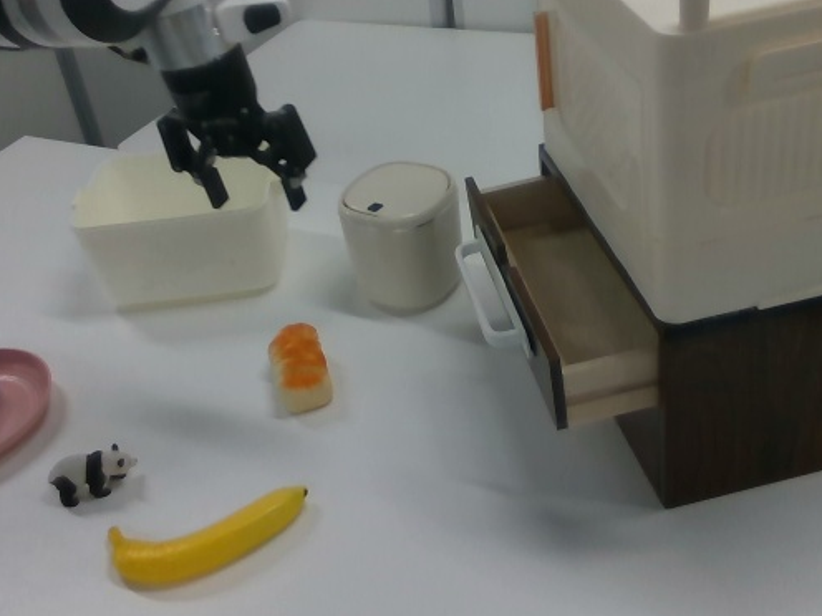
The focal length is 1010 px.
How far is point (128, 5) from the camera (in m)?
0.742
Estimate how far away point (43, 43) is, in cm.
77.3
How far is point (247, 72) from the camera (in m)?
0.890
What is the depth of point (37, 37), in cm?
76.2
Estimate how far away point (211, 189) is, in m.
0.976
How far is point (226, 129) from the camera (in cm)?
91.5
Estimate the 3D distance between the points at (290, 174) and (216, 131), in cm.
7.9
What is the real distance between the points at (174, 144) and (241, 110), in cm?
9.4
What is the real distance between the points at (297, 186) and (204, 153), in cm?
9.2
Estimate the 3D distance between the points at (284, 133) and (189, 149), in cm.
13.5
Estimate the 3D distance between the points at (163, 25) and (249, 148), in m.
0.138
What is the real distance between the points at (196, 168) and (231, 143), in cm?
6.7
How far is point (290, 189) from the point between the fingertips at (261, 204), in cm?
5.5
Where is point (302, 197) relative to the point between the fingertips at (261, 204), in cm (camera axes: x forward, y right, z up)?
-3.6, 4.4, 0.5
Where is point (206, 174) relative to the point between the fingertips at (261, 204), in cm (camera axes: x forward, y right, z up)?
-0.7, -5.2, 2.8
